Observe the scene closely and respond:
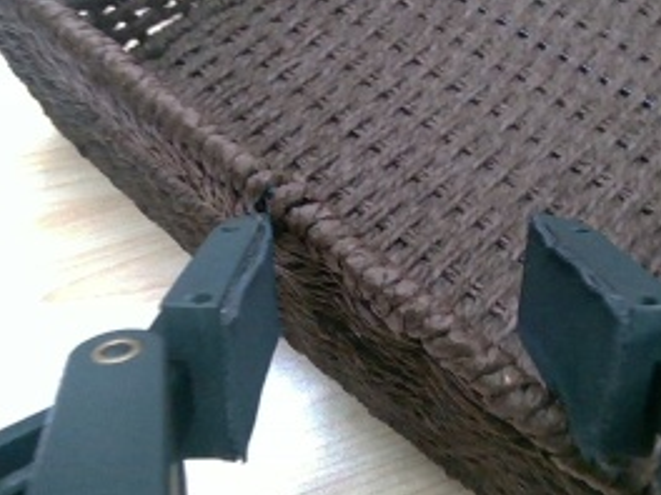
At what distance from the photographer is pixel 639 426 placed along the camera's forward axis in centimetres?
7.6

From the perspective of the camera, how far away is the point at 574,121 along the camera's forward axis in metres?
0.24

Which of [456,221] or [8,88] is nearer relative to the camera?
[456,221]

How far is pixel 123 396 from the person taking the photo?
66 mm

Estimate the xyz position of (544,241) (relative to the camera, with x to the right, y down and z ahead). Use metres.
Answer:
(0.038, -0.001, 0.094)

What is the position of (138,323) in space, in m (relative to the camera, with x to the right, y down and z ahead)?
(-0.076, 0.031, 0.220)

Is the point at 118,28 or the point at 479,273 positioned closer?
the point at 479,273

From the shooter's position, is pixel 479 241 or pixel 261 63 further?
pixel 261 63

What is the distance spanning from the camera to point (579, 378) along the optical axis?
0.271 ft

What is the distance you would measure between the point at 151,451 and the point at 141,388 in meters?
0.01

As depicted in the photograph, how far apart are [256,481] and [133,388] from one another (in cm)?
14.3

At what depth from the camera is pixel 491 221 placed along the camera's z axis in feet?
0.70

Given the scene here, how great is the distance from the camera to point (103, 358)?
7.4 cm

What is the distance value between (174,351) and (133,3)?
22.9 centimetres

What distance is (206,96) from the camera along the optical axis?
0.26 metres

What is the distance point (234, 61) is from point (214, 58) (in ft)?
0.03

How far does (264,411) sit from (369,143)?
4.72 inches

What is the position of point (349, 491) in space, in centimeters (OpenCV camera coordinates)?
(0.7, 8.7, 19.0)

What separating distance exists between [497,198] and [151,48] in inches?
7.10

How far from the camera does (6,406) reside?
210 millimetres

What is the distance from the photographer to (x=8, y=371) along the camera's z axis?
216 millimetres
